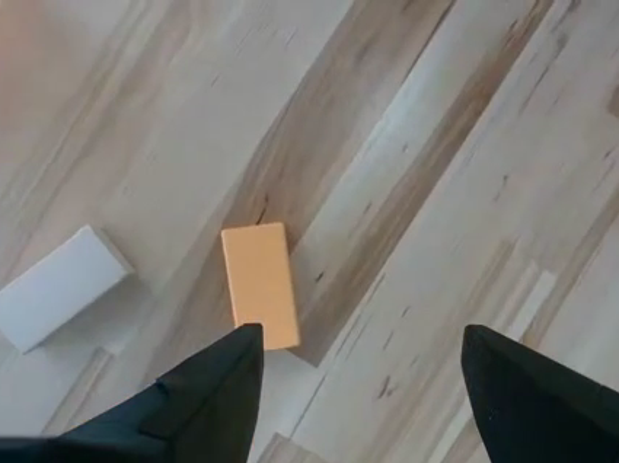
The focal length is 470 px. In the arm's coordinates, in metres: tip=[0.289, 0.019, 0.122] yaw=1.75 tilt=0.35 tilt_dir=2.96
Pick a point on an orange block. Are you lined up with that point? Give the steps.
Orange block: at (259, 286)
Spot straight below the gripper: (316, 297)
Error right in the picture ≈ -0.028 m
Error up in the picture ≈ 0.007 m
Picture right, in the arm's axes = (cos(yaw), sin(yaw)) = (cos(1.75), sin(1.75)) = (-0.178, 0.984)
Picture up, in the arm's axes = (-sin(yaw), cos(yaw)) = (-0.984, -0.178)
Move = error right * picture right + error up * picture up = -0.028 * (-0.178, 0.984) + 0.007 * (-0.984, -0.178) = (-0.002, -0.029) m
Goal = tip + move = (0.289, 0.019) + (-0.002, -0.029) = (0.287, -0.010) m
Distance to move = sqrt((-0.002)^2 + (-0.029)^2) = 0.029 m
Lined up (within 0.02 m)? 0.029 >= 0.02, so no
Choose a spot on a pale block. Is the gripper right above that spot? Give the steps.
Pale block: at (57, 286)
Spot straight below the gripper: (316, 297)
Error right in the picture ≈ -0.122 m
Error up in the picture ≈ 0.008 m
Picture right, in the arm's axes = (cos(yaw), sin(yaw)) = (cos(1.75), sin(1.75)) = (-0.178, 0.984)
Picture up, in the arm's axes = (-sin(yaw), cos(yaw)) = (-0.984, -0.178)
Move = error right * picture right + error up * picture up = -0.122 * (-0.178, 0.984) + 0.008 * (-0.984, -0.178) = (0.014, -0.121) m
Goal = tip + move = (0.289, 0.019) + (0.014, -0.121) = (0.303, -0.102) m
Distance to move = sqrt(0.014^2 + (-0.121)^2) = 0.122 m
Lined up (within 0.02 m)? 0.122 >= 0.02, so no
